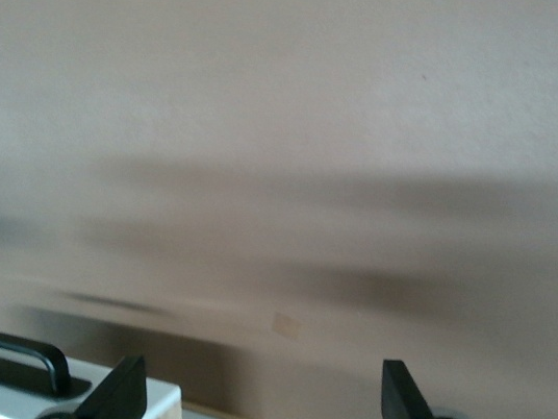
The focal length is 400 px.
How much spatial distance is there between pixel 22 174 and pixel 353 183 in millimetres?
427

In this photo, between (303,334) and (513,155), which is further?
(303,334)

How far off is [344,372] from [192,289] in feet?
0.591

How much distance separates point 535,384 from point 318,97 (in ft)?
0.968

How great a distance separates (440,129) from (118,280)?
388mm

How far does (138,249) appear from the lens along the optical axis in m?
0.459

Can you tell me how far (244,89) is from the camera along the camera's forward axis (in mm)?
376

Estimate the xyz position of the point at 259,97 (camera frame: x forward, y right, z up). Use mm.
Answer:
(371, -17, 102)

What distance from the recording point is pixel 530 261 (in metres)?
0.299

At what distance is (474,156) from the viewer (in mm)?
305

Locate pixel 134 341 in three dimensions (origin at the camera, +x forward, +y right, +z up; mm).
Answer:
(484, -173, -158)

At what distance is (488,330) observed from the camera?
31.8 centimetres

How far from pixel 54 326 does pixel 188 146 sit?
33.1 cm

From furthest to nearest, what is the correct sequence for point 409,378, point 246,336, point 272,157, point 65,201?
point 65,201
point 246,336
point 272,157
point 409,378

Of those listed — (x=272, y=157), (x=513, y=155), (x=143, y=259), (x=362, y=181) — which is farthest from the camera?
(x=143, y=259)

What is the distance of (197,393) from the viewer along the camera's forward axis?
17.97 inches

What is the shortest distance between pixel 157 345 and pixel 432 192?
35.0 cm

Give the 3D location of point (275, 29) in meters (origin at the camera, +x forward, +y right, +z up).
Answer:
(0.355, -0.003, 0.157)

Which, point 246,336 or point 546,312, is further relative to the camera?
point 246,336

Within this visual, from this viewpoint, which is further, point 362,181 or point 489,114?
point 362,181

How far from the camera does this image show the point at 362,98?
0.333m

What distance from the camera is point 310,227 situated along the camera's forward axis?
369 millimetres

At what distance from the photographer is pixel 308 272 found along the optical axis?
1.236 ft
